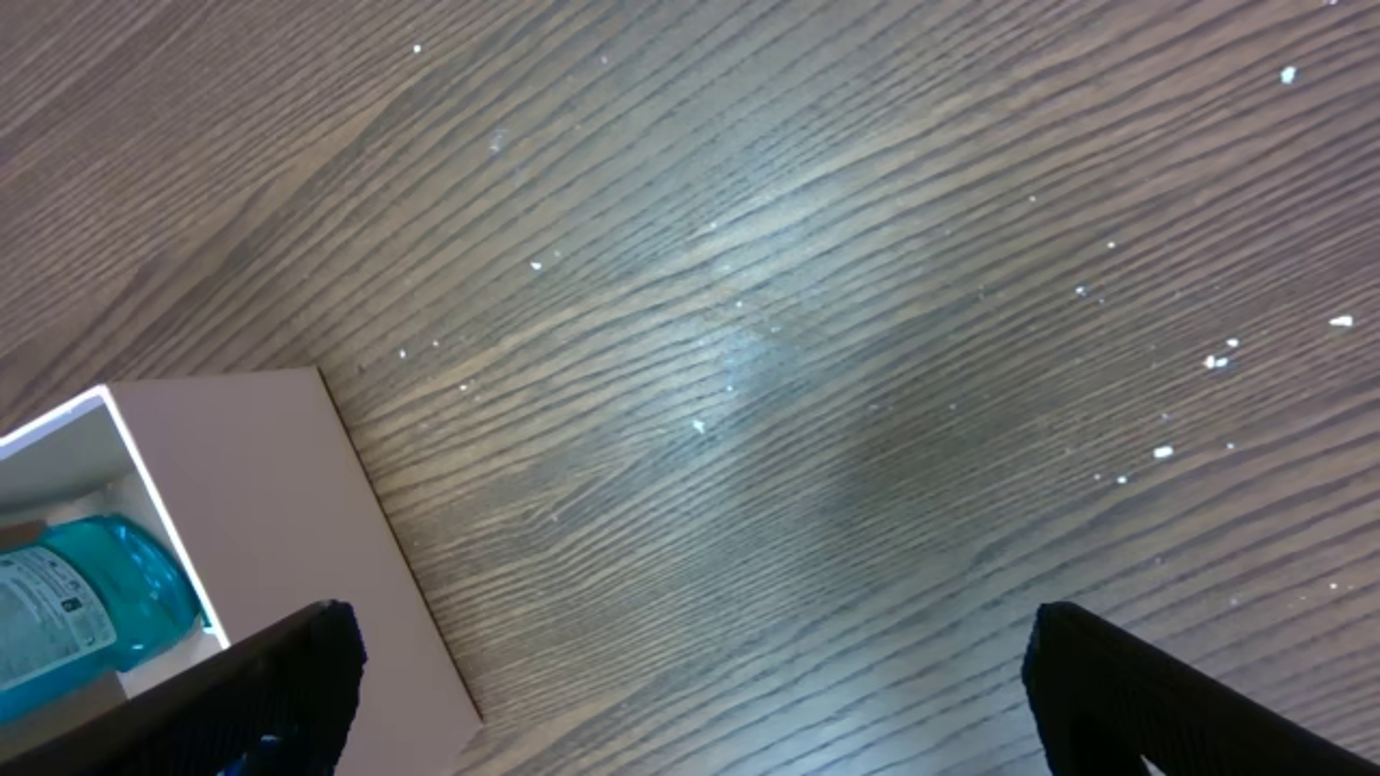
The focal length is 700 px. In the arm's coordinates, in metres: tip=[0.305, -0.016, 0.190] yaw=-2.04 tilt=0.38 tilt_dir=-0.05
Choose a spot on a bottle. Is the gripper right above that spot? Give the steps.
Bottle: at (98, 596)
Going straight down, the gripper lands at: (762, 428)
Offset right in the picture ≈ -0.293 m
Offset up in the picture ≈ -0.081 m
Picture right, in the arm's axes = (cos(yaw), sin(yaw)) = (cos(-2.04), sin(-2.04)) = (-0.452, -0.892)
Picture up, in the arm's axes = (-sin(yaw), cos(yaw)) = (0.892, -0.452)
Move = offset right · picture right + offset up · picture up = -0.293 · (-0.452, -0.892) + (-0.081) · (0.892, -0.452) = (0.060, 0.298) m
Goal = tip + move = (0.305, -0.016) + (0.060, 0.298) = (0.365, 0.282) m
Distance to move = √(0.060² + 0.298²) = 0.304 m
Lined up (within 0.02 m)? 0.304 ≥ 0.02, so no
